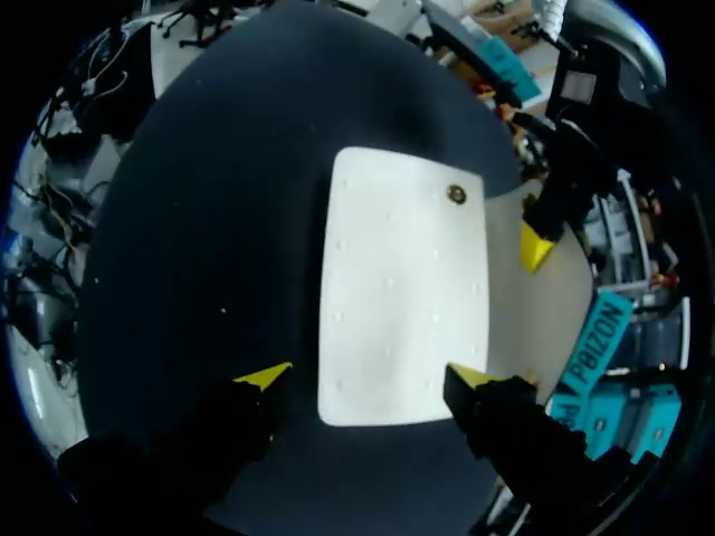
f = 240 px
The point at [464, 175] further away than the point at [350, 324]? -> yes
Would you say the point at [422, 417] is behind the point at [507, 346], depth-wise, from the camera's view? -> no
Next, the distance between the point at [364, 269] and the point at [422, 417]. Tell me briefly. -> roughly 116 millimetres
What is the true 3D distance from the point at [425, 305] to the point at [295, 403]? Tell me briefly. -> Around 134 millimetres.
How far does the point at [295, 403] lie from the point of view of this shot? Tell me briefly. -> Maybe 174 millimetres.
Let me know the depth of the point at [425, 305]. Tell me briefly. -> About 160 millimetres.
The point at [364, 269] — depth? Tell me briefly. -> That's 155 millimetres.
